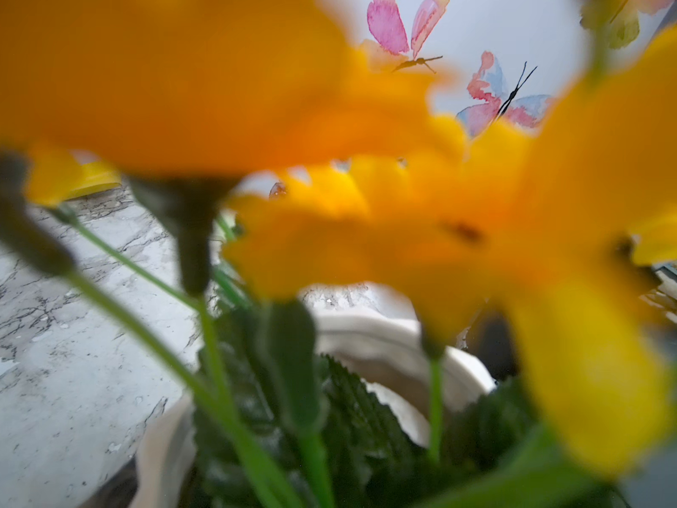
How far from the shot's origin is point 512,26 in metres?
0.401

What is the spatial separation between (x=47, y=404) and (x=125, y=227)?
0.180 meters

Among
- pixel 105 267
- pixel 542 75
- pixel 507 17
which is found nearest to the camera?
pixel 105 267

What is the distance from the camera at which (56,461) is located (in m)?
0.143

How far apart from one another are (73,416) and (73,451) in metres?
0.020

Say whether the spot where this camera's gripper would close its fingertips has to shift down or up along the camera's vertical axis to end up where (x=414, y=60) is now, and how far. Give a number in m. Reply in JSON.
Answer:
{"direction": "up", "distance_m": 0.315}

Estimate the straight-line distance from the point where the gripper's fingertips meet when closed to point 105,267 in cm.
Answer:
26.0

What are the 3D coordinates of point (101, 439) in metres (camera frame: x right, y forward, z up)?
(-0.135, 0.156, -0.098)

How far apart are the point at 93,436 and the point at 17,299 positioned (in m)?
0.129

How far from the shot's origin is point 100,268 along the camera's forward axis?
245mm

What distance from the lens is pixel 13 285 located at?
21.2 centimetres

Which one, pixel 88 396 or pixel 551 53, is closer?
pixel 88 396

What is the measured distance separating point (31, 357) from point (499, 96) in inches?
23.28

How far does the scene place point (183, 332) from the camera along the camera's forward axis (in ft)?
0.721

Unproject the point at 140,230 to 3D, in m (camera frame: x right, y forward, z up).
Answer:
(-0.211, 0.297, 0.023)

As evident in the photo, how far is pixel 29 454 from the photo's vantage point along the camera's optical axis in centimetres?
14.3

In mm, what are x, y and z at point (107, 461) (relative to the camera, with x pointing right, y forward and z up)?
(-126, 149, -106)

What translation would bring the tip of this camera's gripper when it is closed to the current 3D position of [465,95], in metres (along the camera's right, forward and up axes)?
(0.196, 0.354, 0.279)

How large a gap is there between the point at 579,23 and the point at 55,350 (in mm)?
656

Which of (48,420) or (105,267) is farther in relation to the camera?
(105,267)

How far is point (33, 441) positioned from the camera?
147 mm

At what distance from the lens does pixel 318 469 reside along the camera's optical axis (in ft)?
0.234

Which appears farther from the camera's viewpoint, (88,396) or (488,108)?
(488,108)

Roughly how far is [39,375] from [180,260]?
0.194 metres

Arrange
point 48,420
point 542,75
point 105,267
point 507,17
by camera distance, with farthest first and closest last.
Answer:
1. point 542,75
2. point 507,17
3. point 105,267
4. point 48,420

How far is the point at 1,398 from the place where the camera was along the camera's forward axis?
0.515 feet

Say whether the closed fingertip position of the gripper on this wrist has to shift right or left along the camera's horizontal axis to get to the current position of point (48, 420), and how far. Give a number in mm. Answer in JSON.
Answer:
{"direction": "left", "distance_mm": 163}
